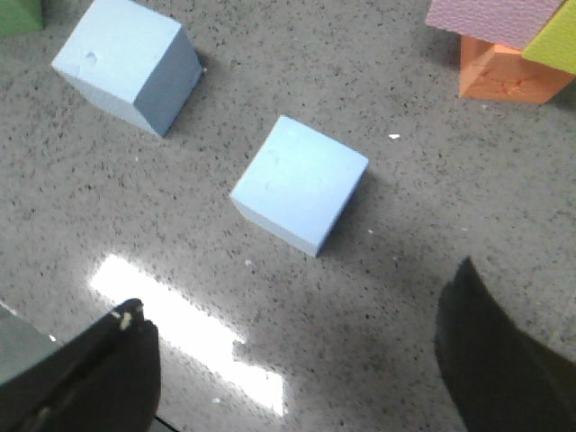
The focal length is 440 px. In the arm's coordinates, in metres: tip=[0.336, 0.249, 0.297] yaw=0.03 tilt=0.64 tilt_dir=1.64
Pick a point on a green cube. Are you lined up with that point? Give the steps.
Green cube: pixel (21, 15)
Going straight down, the gripper lands at: (305, 330)
Offset right in the image ≈ -0.199 m
Offset up in the image ≈ 0.226 m
Image right, in the arm's axes = (cos(yaw), sin(yaw)) = (cos(0.03), sin(0.03)) = (1.000, 0.030)
Image up, in the arm's axes = (-sin(yaw), cos(yaw)) = (-0.030, 1.000)
Move = offset right × image right + offset up × image up = -0.199 × (1.000, 0.030) + 0.226 × (-0.030, 1.000) = (-0.206, 0.220) m
Target = tip + move = (0.336, 0.249) + (-0.206, 0.220) = (0.130, 0.469) m
Length of the move = √((-0.206)² + 0.220²) = 0.301 m
Lined up (within 0.02 m)? 0.301 ≥ 0.02, so no
